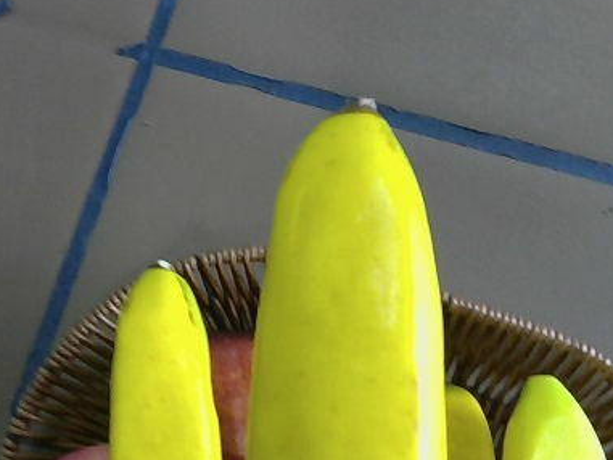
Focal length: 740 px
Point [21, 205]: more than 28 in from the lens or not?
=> no
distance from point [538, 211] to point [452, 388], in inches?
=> 4.2 in
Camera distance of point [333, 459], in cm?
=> 11.8 cm
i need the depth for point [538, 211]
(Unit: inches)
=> 14.3 in
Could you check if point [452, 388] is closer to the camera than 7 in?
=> no
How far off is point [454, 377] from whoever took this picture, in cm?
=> 33.5 cm
